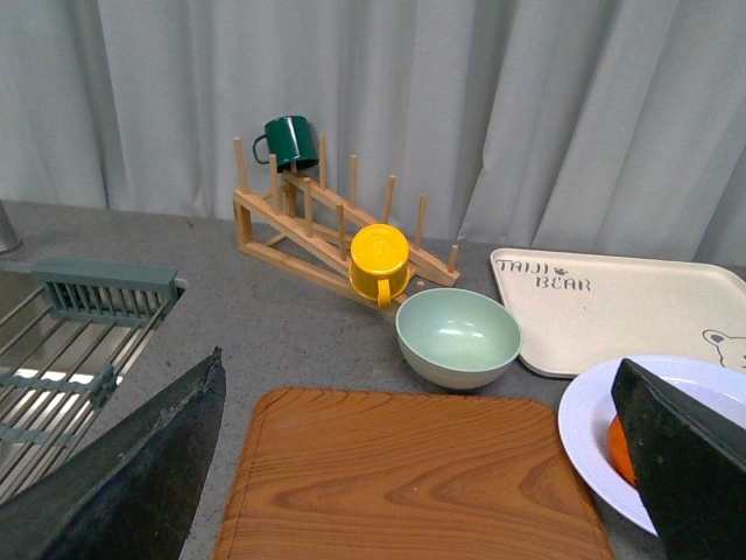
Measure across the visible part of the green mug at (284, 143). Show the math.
Real size ≈ 10.5 cm
Edge pixels: (251, 147), (315, 140)
Size in pixels = sqrt((315 - 251)^2 + (147 - 140)^2) = 64 px
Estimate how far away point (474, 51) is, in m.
0.636
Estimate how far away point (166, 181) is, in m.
0.781
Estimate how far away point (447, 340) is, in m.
0.557
